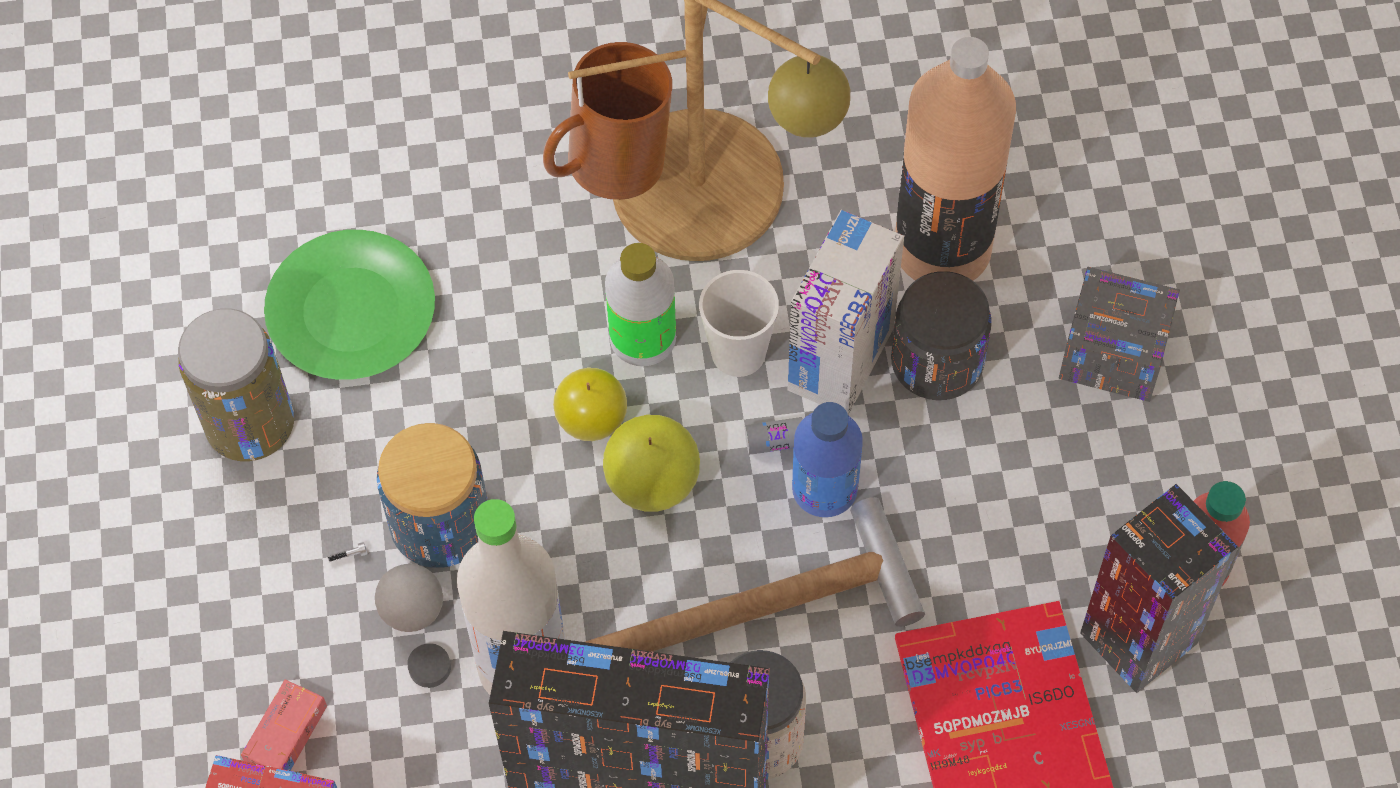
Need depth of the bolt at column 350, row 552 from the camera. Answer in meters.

About 2.29 metres

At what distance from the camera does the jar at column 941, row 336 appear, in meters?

About 2.28 metres

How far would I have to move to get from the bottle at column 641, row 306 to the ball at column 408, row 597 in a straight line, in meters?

About 0.31 metres

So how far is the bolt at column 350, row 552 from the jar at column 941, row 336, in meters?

About 0.53 metres

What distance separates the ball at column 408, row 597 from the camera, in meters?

About 2.22 metres

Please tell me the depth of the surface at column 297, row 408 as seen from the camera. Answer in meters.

About 2.36 metres

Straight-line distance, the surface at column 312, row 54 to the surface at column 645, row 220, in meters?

About 0.37 metres

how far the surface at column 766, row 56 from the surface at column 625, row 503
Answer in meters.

About 0.49 metres

